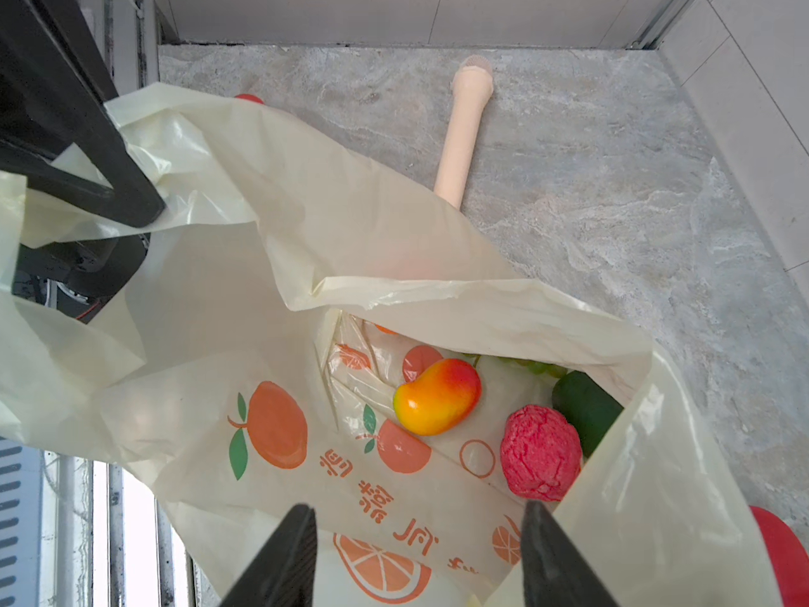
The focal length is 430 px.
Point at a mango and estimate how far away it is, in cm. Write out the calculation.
Location: (437, 397)
Endpoints: (401, 423), (477, 373)
Size in pixels = √((477 − 401)² + (423 − 373)²) = 91 px
True size ≈ 7.4 cm
Depth = focal length × true size ÷ size in pixels = 430 × 7.4 ÷ 91 = 35.0 cm
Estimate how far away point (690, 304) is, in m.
0.492
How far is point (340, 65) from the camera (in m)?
0.517
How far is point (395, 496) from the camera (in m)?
0.327
